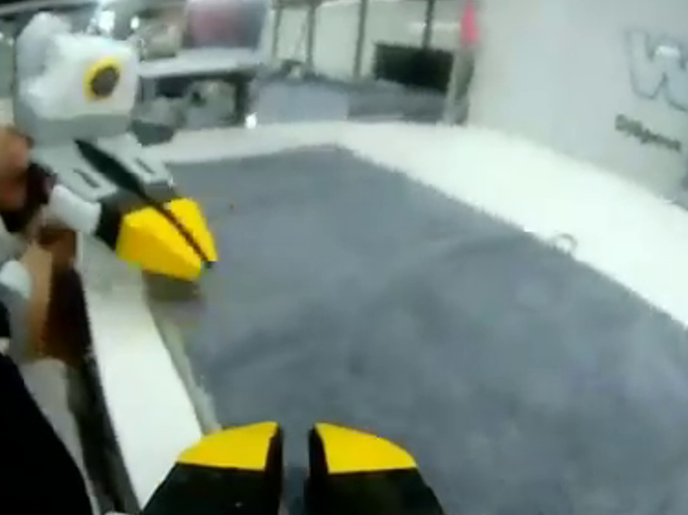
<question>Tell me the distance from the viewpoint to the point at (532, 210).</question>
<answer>46.5cm</answer>
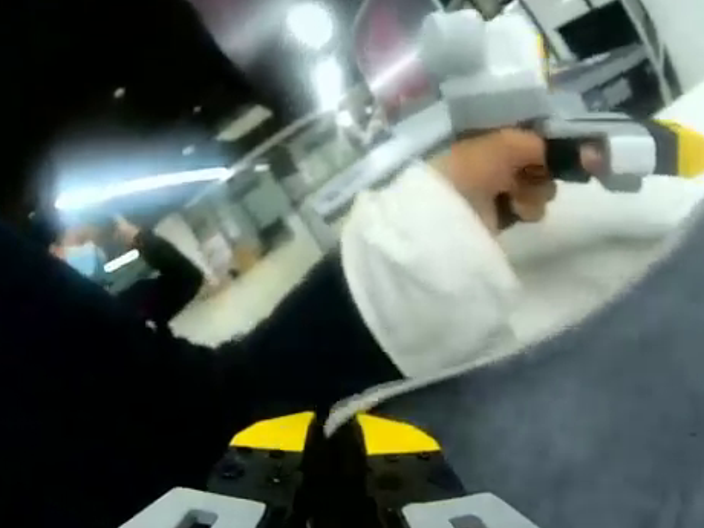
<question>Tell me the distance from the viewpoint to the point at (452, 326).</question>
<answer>15.5cm</answer>
